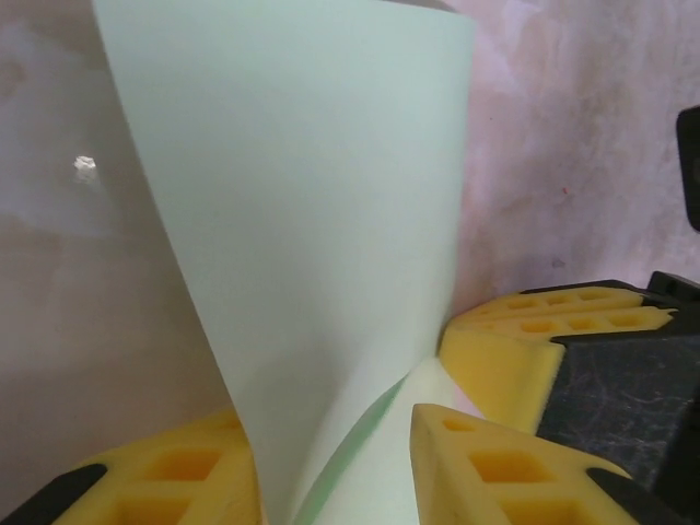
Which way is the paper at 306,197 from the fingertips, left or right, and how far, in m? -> It's 0.009 meters left.
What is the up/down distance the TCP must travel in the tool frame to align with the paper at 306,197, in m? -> I'd say 0.044 meters up.
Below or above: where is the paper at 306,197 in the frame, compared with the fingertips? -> In the frame, the paper at 306,197 is above the fingertips.
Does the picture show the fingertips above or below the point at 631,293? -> In the picture, the fingertips are below the point at 631,293.
